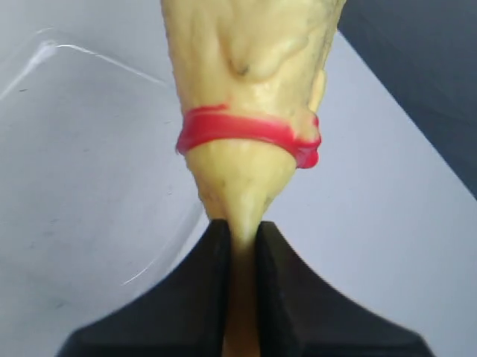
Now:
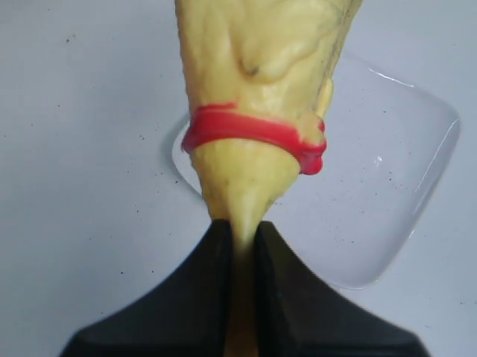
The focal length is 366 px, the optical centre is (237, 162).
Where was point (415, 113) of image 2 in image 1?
hidden
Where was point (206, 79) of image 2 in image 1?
moved
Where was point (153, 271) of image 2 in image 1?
out of view
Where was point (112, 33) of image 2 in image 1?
out of view
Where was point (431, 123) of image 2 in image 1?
hidden
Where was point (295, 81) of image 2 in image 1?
moved
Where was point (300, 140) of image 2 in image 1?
moved
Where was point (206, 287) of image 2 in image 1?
on the gripper
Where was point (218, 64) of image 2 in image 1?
moved
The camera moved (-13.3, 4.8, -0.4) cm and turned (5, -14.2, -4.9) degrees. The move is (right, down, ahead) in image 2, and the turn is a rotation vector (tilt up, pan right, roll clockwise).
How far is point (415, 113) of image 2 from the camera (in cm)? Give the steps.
In image 1: hidden, so can't triangulate
Depth by eye: about 40.0 cm
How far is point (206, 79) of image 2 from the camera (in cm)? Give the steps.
In image 1: it moved, so can't triangulate
Depth by eye: about 11.7 cm
